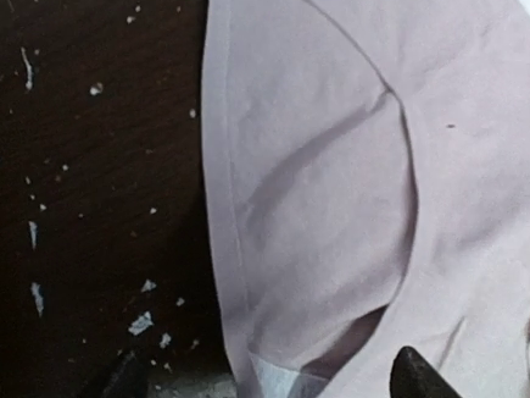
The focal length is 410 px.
[INFO] the pink cloth located at column 422, row 77 height off gripper centerline, wrist view: Up by 0.052 meters
[INFO] the pink cloth located at column 422, row 77 horizontal side vs hand: Right
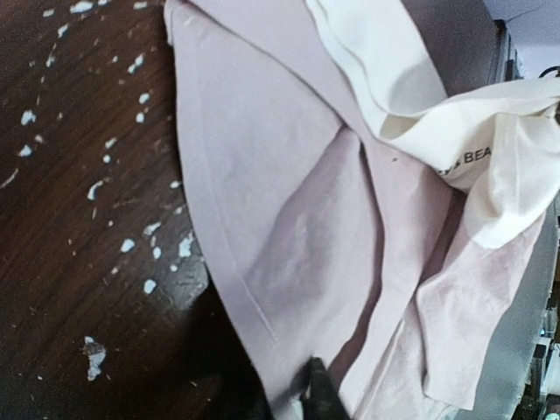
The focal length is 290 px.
[INFO] the pink cloth located at column 341, row 260 height off gripper centerline, wrist view: Up by 0.025 meters
[INFO] the pink cloth located at column 341, row 260 horizontal side vs hand: Right
